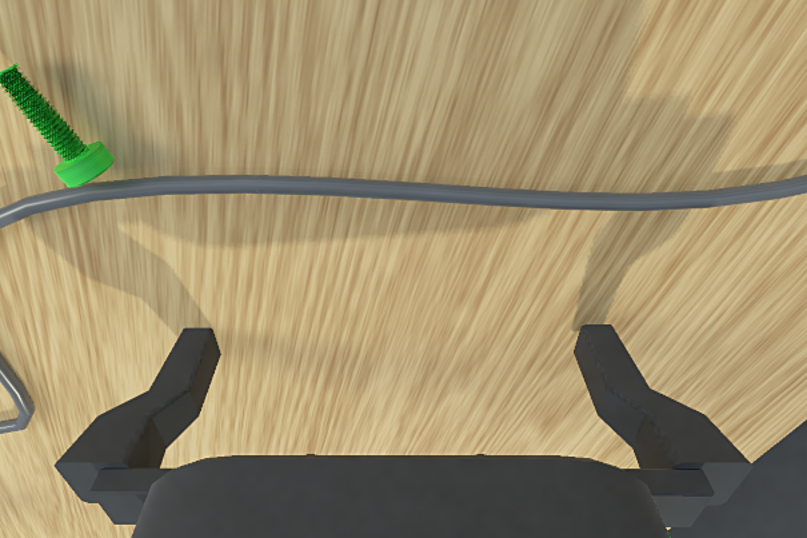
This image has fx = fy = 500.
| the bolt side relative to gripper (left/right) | Left |
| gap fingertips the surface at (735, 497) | 44 cm |
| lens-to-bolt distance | 10 cm |
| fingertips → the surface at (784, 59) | 12 cm |
